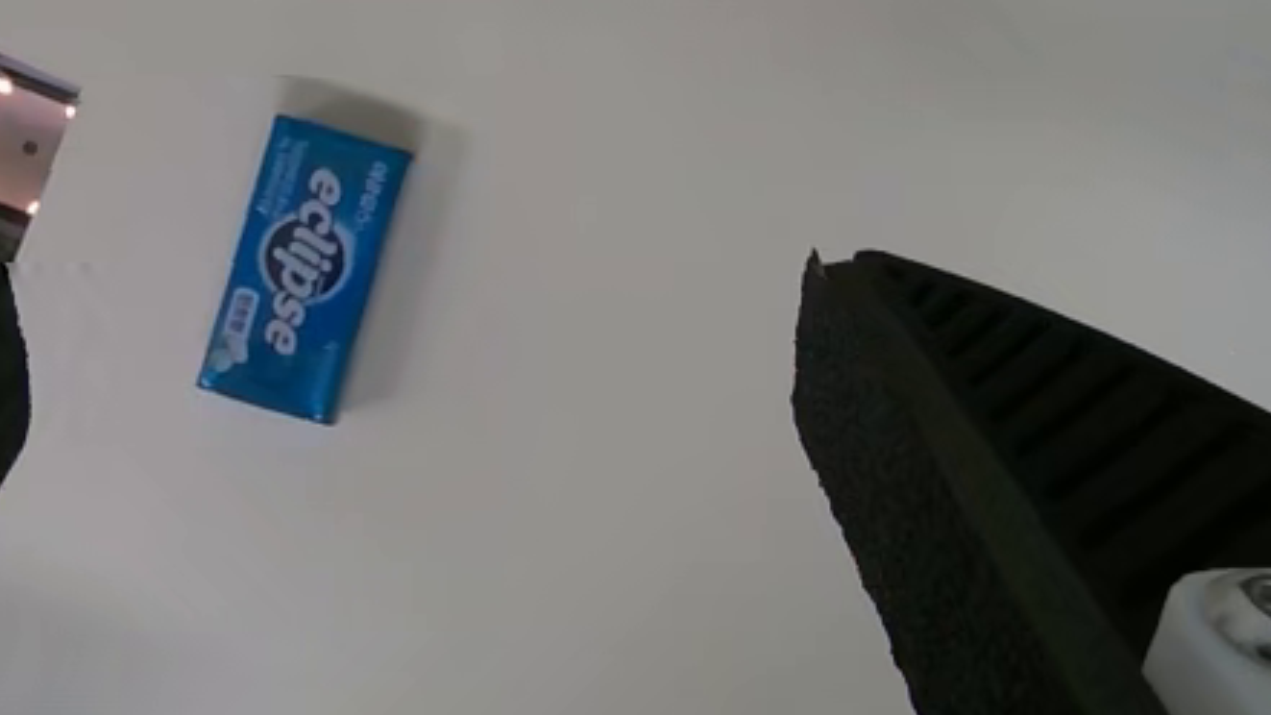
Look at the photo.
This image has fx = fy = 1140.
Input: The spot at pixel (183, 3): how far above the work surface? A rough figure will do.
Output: ~0 centimeters
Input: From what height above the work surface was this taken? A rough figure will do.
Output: ~33 centimeters
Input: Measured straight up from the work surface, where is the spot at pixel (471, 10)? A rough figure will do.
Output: ~0 centimeters
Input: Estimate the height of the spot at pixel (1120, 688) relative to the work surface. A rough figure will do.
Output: ~26 centimeters
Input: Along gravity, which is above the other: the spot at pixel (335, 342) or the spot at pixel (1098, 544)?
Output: the spot at pixel (1098, 544)
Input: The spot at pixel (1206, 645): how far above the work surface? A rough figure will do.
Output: ~27 centimeters
